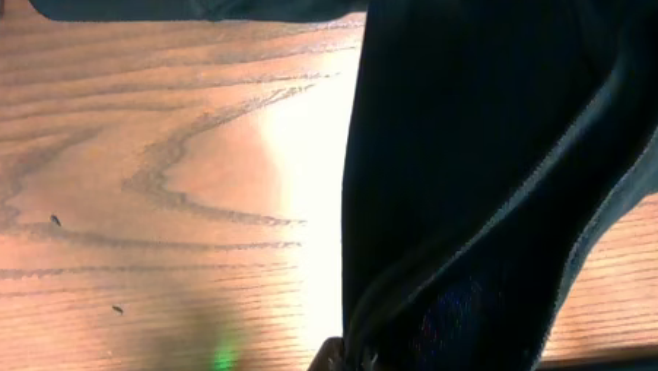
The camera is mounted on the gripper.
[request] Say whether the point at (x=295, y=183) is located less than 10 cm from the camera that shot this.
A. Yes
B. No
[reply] B. No
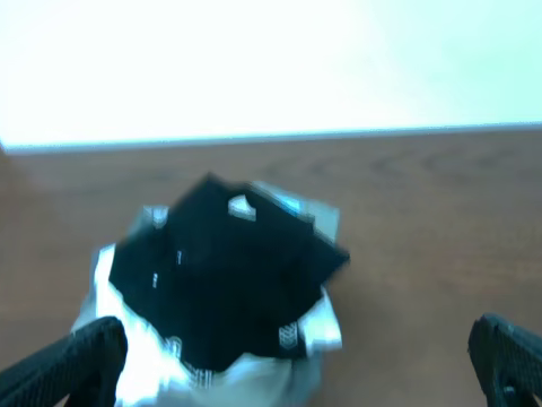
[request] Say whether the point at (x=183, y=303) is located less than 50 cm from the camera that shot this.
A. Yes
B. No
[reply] A. Yes
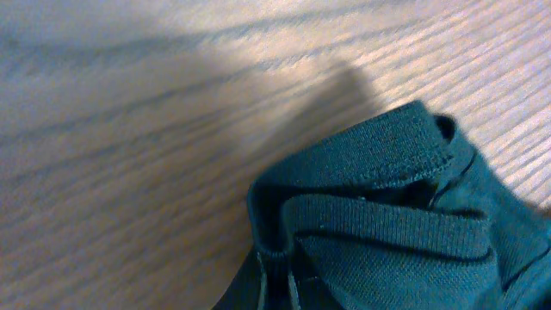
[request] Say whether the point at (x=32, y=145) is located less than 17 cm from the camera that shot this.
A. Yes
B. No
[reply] A. Yes
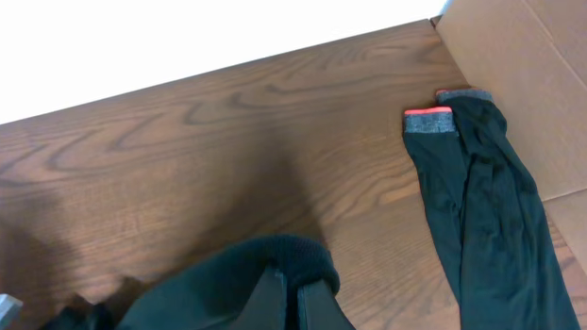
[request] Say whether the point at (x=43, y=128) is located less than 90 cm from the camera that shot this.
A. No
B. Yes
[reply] B. Yes
